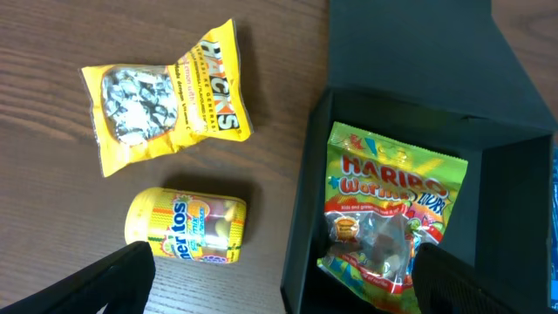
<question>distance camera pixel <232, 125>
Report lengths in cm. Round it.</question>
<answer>around 26 centimetres</answer>
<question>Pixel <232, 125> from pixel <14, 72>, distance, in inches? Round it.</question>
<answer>around 9 inches</answer>
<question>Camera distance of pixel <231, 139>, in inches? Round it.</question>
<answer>around 10 inches</answer>
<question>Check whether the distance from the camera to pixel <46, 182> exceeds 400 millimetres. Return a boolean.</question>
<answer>false</answer>
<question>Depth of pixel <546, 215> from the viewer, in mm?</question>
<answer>around 226 millimetres</answer>
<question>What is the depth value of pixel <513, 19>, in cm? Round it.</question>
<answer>around 34 centimetres</answer>
